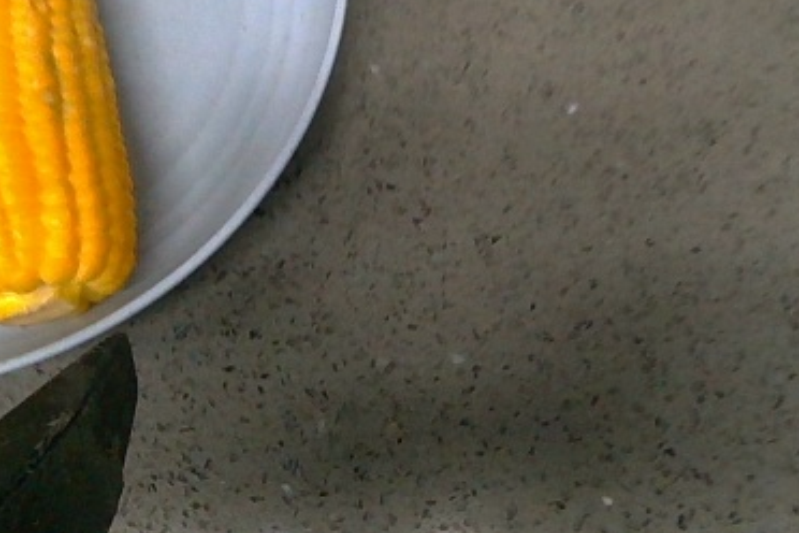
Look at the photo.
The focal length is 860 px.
Horizontal alignment with the corn seen at 7,147 requires moving which way, left or right?
A. left B. right
-> A
If the gripper moves 20 centimetres in the direction it points, is it still short of the corn seen at 7,147, or not?
A. Yes B. No
-> B
